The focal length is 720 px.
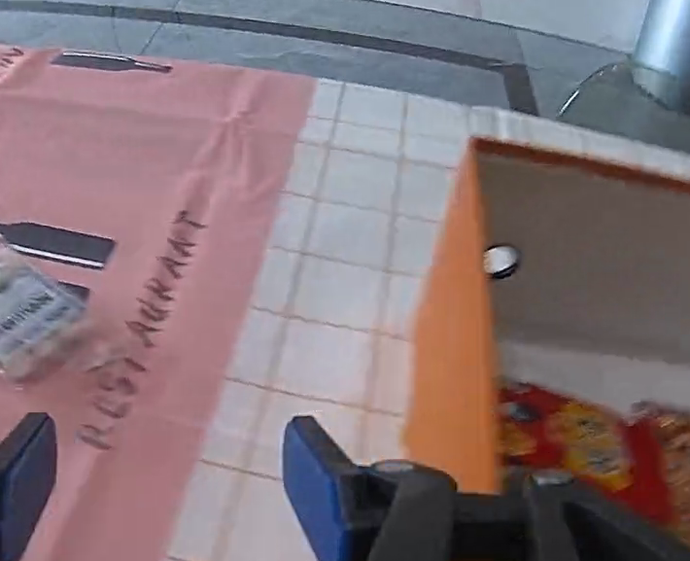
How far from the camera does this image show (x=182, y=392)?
330 mm

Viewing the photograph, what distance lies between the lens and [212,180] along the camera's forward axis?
1.446 ft

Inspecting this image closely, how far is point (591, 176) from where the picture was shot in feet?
1.03

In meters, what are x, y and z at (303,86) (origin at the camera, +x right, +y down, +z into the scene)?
(-0.028, -0.145, 0.535)

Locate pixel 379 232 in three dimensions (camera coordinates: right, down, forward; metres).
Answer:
(0.020, -0.028, 0.428)

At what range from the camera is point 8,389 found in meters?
0.31

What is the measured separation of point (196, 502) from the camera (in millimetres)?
294

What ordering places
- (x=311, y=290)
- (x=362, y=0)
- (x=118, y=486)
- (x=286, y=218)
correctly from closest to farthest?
(x=118, y=486), (x=311, y=290), (x=286, y=218), (x=362, y=0)

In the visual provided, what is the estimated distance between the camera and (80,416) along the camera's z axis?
31.1cm

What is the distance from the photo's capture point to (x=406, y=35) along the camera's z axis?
4.999 ft

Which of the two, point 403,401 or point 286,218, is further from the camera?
point 286,218

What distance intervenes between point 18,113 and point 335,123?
0.737 feet

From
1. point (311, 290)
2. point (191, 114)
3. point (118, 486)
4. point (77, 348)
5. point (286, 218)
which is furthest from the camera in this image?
point (191, 114)

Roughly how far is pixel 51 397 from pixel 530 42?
1523 millimetres

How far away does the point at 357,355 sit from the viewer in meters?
0.36

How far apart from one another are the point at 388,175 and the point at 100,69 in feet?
0.78

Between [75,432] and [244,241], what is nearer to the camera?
[75,432]

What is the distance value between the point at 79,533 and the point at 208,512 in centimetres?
5.5

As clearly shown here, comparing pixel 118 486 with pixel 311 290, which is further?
pixel 311 290

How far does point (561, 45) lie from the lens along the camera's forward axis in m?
1.61

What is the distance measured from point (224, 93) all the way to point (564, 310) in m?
0.29

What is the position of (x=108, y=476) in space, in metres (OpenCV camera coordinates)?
(-0.098, 0.085, 0.293)

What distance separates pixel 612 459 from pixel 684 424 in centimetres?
7.2
